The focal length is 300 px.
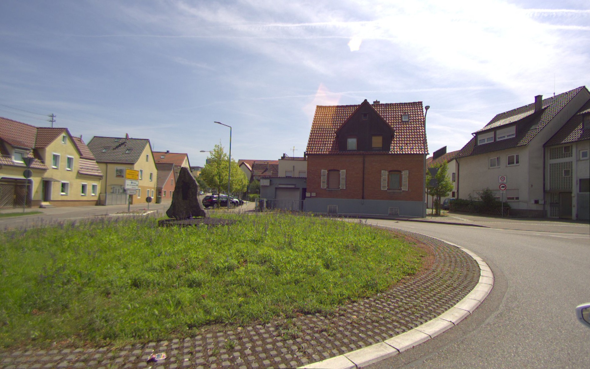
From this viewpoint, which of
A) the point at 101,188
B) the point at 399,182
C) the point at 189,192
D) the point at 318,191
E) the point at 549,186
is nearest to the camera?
the point at 189,192

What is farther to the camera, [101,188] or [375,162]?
[101,188]

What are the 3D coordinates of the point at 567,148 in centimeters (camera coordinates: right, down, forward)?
(2264, -309, 2533)

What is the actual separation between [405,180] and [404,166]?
1.07m

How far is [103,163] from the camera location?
4051 centimetres

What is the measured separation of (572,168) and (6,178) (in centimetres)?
4619

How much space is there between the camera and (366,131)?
24420mm

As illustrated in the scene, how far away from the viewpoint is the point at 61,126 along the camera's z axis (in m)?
29.9

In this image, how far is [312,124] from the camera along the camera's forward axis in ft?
90.7

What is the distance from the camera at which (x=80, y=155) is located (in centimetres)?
3379

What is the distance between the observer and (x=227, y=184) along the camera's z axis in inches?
1180

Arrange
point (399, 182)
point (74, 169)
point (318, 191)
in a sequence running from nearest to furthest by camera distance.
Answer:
point (399, 182)
point (318, 191)
point (74, 169)

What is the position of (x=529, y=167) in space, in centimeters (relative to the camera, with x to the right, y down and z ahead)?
(2063, -165, 2694)

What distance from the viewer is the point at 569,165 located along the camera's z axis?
2500 centimetres

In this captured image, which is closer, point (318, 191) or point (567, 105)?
point (318, 191)

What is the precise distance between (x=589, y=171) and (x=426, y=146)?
515 inches

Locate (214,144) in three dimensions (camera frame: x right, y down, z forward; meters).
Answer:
(-9.73, -4.78, 35.65)

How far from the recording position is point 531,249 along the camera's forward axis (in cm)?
842

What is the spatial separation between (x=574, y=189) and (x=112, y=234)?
106ft

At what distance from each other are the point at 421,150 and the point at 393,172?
2.58 meters

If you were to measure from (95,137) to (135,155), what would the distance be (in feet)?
25.1

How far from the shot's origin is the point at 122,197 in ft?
129
